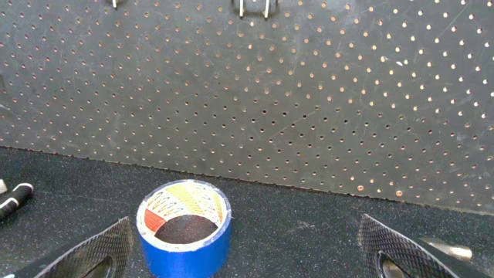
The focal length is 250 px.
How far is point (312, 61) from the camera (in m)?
0.29
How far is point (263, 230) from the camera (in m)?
0.29
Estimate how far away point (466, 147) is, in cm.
30.4
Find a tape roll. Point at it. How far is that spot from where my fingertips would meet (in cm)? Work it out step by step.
Where the fingertips would meet: pixel (246, 219), depth ~ 9.9 cm
Tape roll: pixel (184, 211), depth ~ 30.5 cm
Forward = object depth - fingertip depth = 30.5 - 9.9 = 20.6 cm
Right of the fingertips ~ -7.5 cm
Down from the fingertips ~ 5.5 cm
Distance = sqrt(forward**2 + right**2 + down**2) = sqrt(20.6**2 + (-7.5)**2 + 5.5**2) = 22.6 cm
